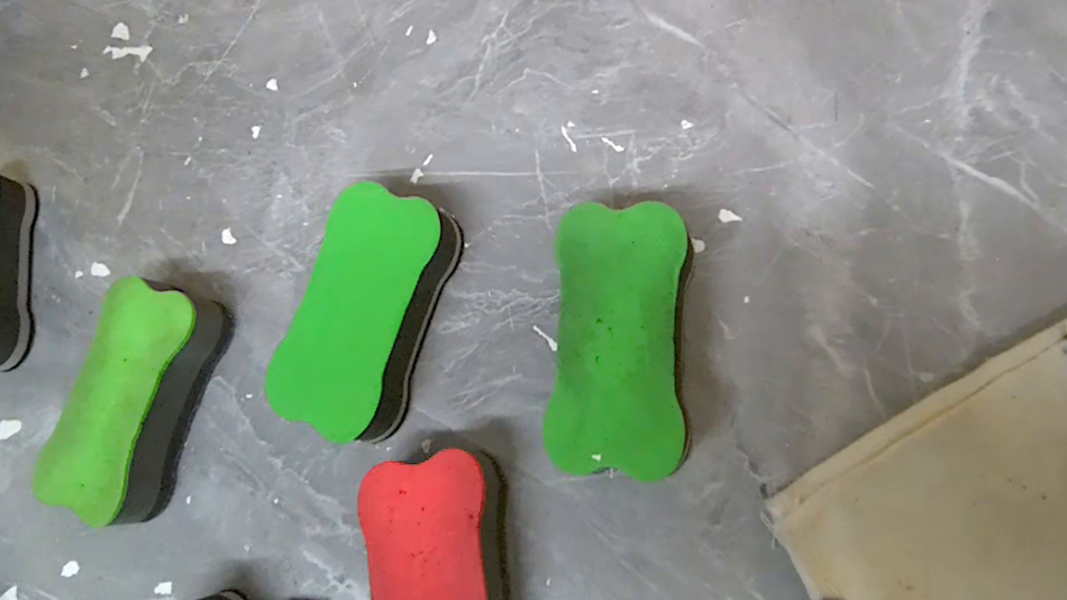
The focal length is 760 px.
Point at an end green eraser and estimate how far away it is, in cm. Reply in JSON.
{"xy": [105, 469], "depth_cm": 23.6}
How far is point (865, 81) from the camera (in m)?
0.234
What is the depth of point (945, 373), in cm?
20.6
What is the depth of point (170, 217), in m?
0.282
